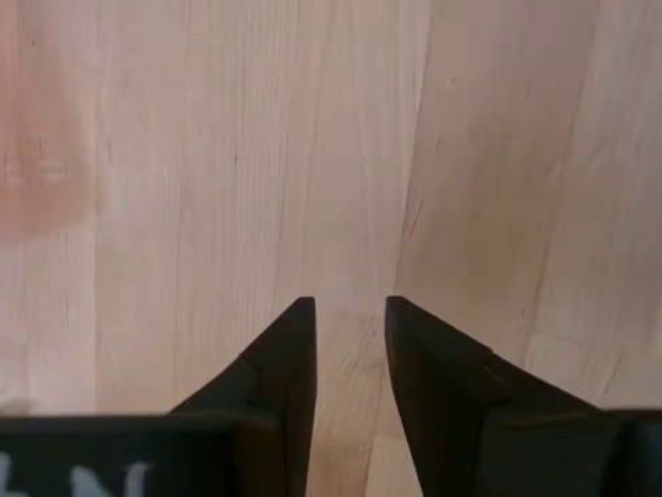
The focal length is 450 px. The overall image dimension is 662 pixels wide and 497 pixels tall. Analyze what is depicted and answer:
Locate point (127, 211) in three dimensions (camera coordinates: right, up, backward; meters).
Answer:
(-0.088, 0.016, -0.189)

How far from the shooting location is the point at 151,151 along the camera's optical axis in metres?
0.181

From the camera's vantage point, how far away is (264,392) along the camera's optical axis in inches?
2.42

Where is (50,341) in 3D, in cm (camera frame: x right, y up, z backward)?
(-14.0, -4.6, -21.6)

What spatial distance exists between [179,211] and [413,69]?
104mm

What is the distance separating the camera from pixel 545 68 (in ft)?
0.440

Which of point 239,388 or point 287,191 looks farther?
point 287,191

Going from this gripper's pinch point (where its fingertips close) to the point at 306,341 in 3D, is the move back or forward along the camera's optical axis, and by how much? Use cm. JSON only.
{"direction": "back", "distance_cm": 2.9}

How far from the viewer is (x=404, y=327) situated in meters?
0.088

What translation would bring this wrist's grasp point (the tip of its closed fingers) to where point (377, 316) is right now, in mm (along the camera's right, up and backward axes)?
(10, -6, -52)

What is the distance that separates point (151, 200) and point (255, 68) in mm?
70

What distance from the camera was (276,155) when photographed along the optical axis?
0.164m

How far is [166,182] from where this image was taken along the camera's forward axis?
7.13 inches

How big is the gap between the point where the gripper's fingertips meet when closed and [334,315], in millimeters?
57

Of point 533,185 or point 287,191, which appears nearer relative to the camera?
point 533,185

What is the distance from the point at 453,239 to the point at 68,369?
0.631 ft

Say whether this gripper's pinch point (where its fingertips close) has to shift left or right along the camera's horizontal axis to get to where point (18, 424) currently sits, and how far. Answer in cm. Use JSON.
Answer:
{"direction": "left", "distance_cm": 3.0}

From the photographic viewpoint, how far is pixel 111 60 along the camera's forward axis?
0.181 m

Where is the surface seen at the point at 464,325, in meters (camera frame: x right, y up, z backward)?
(0.045, -0.026, -0.152)

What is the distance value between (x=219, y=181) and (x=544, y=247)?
0.383ft

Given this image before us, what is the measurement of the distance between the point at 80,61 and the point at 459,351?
0.639 ft

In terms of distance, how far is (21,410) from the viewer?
23.0 cm

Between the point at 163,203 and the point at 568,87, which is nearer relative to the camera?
the point at 568,87

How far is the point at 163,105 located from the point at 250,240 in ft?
0.213

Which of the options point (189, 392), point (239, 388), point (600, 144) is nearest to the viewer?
point (239, 388)

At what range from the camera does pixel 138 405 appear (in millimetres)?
203

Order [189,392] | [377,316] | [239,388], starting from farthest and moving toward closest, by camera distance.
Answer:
[189,392]
[377,316]
[239,388]
